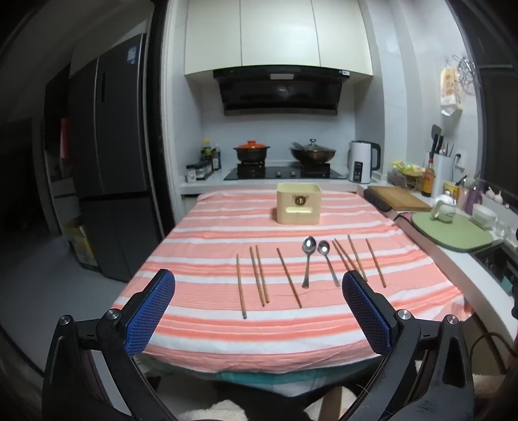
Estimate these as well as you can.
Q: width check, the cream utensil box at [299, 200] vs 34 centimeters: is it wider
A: No
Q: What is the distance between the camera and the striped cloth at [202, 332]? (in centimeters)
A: It's roughly 31.0 centimeters from the lens.
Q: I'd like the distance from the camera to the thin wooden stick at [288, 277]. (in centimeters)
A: Estimated at 46.0 centimeters.
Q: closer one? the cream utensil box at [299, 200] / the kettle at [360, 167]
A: The cream utensil box is nearer.
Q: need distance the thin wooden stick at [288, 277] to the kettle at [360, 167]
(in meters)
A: I get 0.845 meters.
